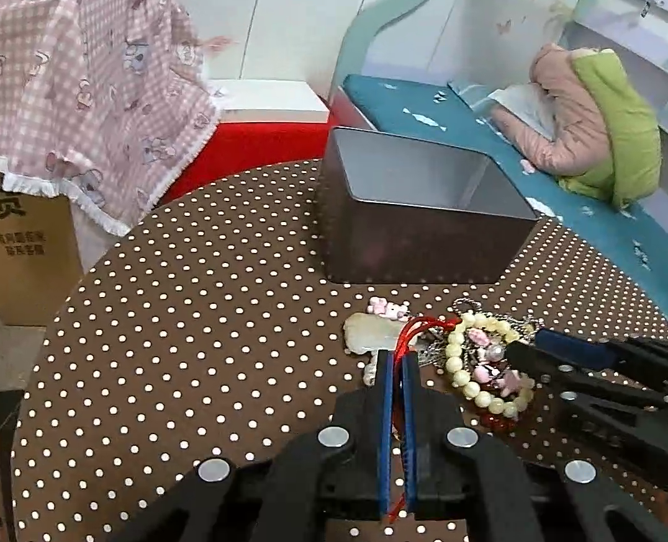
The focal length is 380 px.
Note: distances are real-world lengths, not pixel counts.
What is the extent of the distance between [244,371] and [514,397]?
0.521ft

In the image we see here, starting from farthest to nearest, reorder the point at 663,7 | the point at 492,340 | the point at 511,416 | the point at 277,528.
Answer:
the point at 663,7 > the point at 492,340 > the point at 511,416 > the point at 277,528

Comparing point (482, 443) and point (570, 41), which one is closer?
point (482, 443)

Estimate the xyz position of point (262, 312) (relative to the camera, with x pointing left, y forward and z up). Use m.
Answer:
(0.043, 0.225, -0.025)

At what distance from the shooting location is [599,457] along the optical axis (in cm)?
18.3

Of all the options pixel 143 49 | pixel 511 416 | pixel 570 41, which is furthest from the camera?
pixel 570 41

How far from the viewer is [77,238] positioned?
676mm

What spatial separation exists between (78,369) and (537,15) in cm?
205.0

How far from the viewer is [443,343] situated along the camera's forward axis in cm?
23.2

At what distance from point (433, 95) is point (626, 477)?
61.92 inches

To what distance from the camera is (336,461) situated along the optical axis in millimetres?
70

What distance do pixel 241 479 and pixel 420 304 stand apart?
8.09 inches

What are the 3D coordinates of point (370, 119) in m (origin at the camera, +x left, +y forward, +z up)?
(-0.111, 1.194, 0.502)

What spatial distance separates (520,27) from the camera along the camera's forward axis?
1379mm

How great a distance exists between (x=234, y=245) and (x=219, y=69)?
1.272m

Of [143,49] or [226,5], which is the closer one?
[143,49]

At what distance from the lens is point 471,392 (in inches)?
7.71

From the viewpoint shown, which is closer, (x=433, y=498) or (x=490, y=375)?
(x=433, y=498)

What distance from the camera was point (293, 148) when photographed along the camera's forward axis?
1.216 m

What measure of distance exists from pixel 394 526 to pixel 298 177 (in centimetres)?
27.9

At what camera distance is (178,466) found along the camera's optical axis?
15.1cm

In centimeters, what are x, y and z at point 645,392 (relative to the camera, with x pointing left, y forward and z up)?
(-13.8, 12.3, -5.7)

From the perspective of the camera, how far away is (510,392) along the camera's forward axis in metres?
0.203
